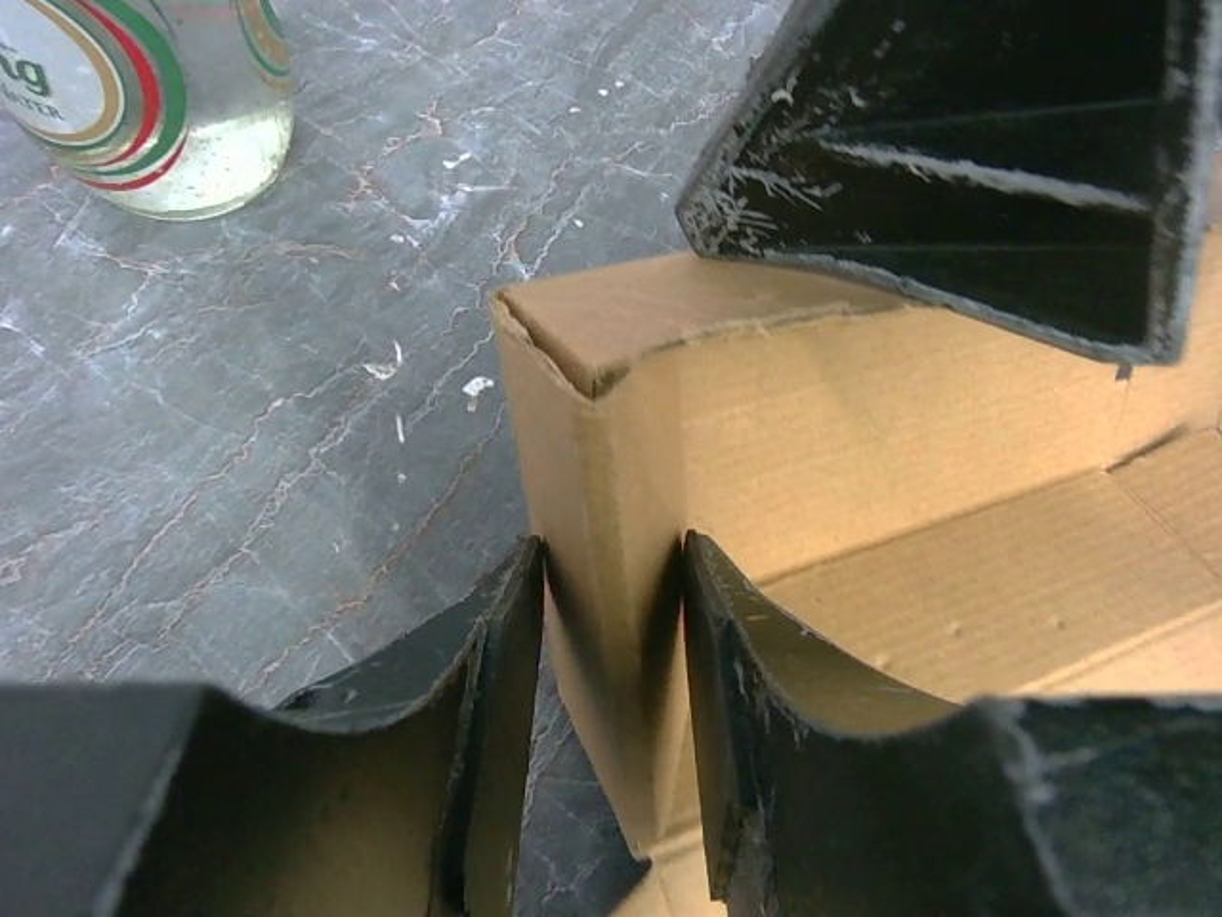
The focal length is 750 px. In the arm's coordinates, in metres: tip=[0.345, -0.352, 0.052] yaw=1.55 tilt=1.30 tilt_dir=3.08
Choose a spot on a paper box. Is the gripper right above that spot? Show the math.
Paper box: pixel (860, 440)
Spot straight below the gripper: (611, 558)
Offset right in the picture ≈ 0.057 m
Offset up in the picture ≈ 0.031 m
Picture right, in the arm's axes = (cos(yaw), sin(yaw)) = (cos(1.55), sin(1.55)) = (0.021, 1.000)
Picture up, in the arm's axes = (-sin(yaw), cos(yaw)) = (-1.000, 0.021)
Move = offset right * picture right + offset up * picture up = 0.057 * (0.021, 1.000) + 0.031 * (-1.000, 0.021) = (-0.030, 0.058) m
Goal = tip + move = (0.345, -0.352) + (-0.030, 0.058) = (0.315, -0.294) m
Length of the move = sqrt((-0.030)^2 + 0.058^2) = 0.065 m
Lined up (within 0.02 m)? 0.065 >= 0.02, so no
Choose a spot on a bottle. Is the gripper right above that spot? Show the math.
Bottle: pixel (153, 96)
Spot straight below the gripper: (611, 558)
Offset right in the picture ≈ -0.102 m
Offset up in the picture ≈ 0.093 m
Picture right, in the arm's axes = (cos(yaw), sin(yaw)) = (cos(1.55), sin(1.55)) = (0.021, 1.000)
Picture up, in the arm's axes = (-sin(yaw), cos(yaw)) = (-1.000, 0.021)
Move = offset right * picture right + offset up * picture up = -0.102 * (0.021, 1.000) + 0.093 * (-1.000, 0.021) = (-0.095, -0.100) m
Goal = tip + move = (0.345, -0.352) + (-0.095, -0.100) = (0.250, -0.452) m
Length of the move = sqrt((-0.095)^2 + (-0.100)^2) = 0.138 m
Lined up (within 0.02 m)? 0.138 >= 0.02, so no
